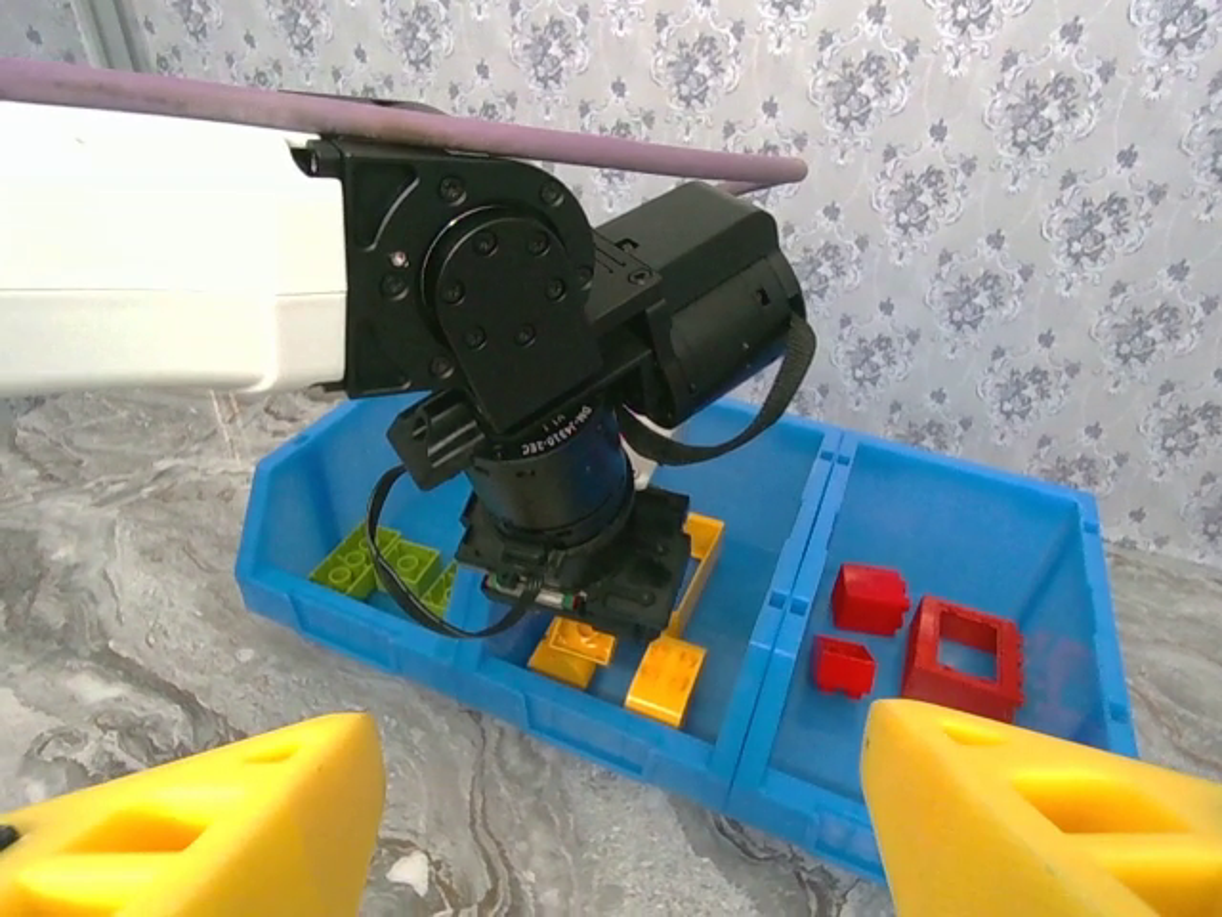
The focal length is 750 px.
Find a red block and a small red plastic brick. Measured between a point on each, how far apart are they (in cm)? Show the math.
Red block: at (995, 698), depth ≈ 42.4 cm
Small red plastic brick: at (871, 602), depth ≈ 47.7 cm
Difference across the image ≈ 7.0 cm
Depth difference = 47.7 − 42.4 = 5.3 cm
Straight-line distance = √(difference across the image² + depth difference²) = √(7.0² + 5.3²) = 8.8 cm
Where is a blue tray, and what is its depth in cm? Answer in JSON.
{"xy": [1007, 545], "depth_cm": 47.0}
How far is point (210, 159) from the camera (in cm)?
14.4
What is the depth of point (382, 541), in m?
0.51
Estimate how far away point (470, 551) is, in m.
0.32
